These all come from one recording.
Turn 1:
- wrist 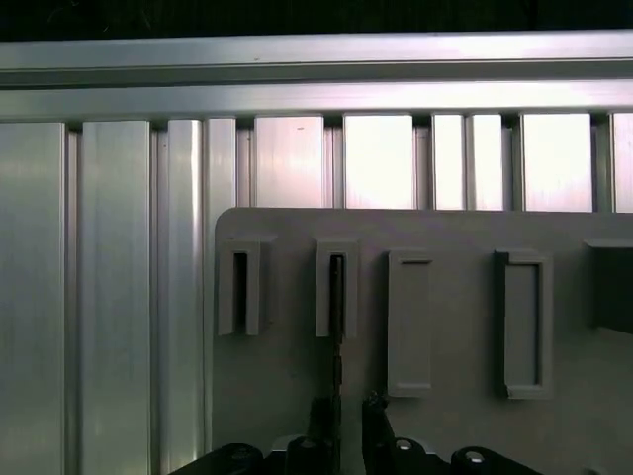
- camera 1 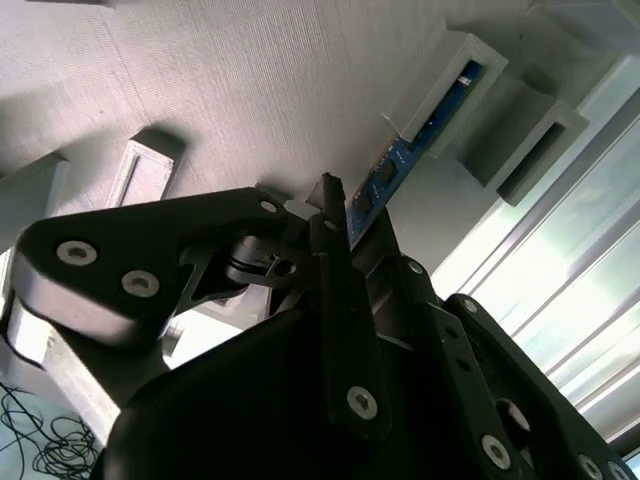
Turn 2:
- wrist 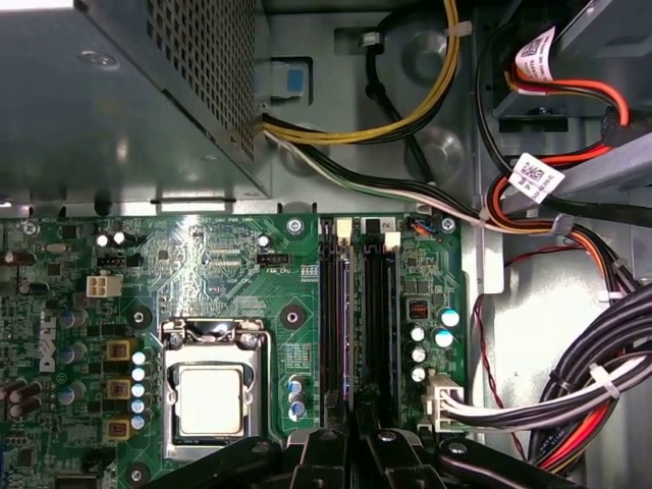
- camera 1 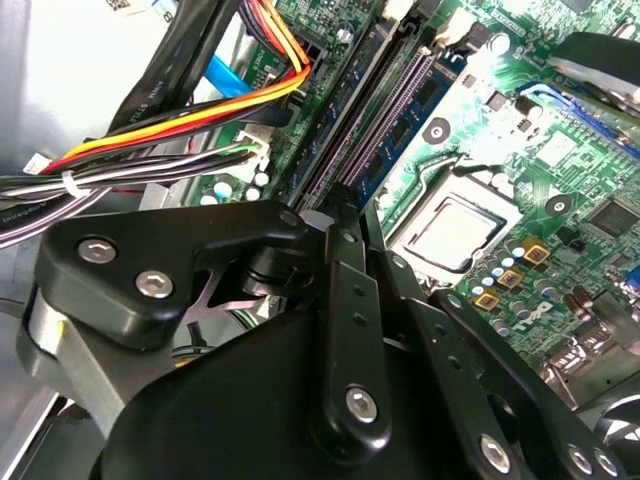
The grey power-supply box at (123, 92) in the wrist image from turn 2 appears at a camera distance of 8.1 cm.
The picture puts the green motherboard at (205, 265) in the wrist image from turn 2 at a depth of 19.5 cm.
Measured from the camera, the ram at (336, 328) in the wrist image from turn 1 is 14.7 cm away.
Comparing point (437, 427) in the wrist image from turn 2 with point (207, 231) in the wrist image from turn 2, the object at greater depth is point (207, 231) in the wrist image from turn 2.
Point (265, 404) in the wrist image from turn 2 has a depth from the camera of 18.8 cm.
